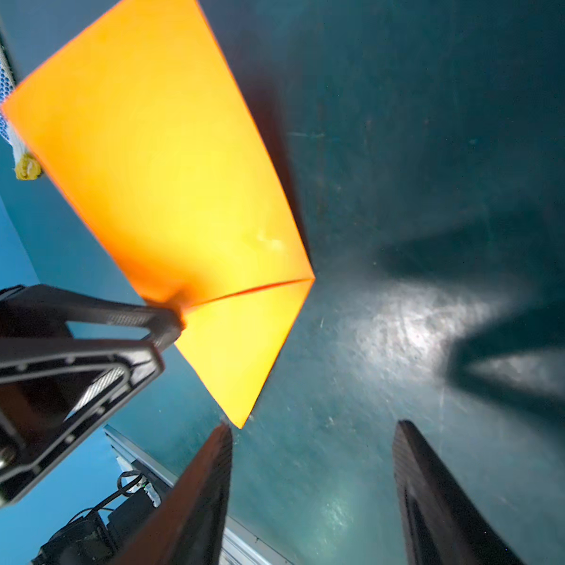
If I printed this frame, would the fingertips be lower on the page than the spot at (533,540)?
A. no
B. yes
A.
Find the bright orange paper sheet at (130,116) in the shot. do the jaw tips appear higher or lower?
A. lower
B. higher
A.
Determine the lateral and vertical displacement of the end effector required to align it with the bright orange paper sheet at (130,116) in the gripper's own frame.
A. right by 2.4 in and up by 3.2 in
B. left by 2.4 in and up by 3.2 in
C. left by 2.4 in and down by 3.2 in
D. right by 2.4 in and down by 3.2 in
B.
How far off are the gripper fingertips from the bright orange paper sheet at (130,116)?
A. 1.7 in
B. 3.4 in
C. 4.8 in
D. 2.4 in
C.
